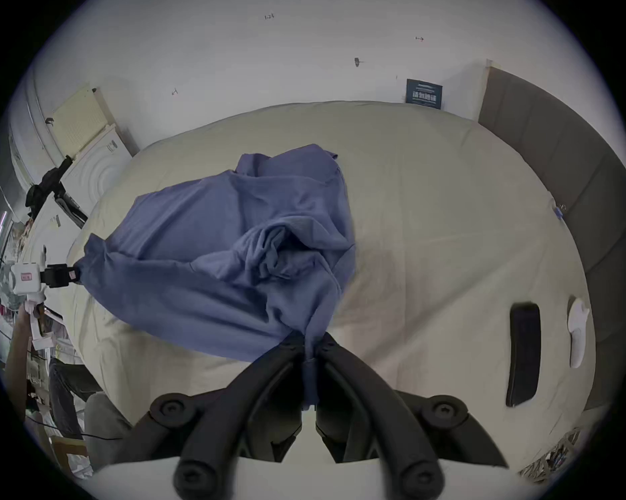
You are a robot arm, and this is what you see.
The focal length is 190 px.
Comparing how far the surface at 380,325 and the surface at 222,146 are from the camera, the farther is the surface at 222,146.
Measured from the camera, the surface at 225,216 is 27 centimetres away.
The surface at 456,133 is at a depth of 41 centimetres.
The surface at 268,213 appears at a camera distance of 26 centimetres.
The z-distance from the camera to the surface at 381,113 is 52 centimetres.
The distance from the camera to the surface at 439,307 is 19 centimetres.
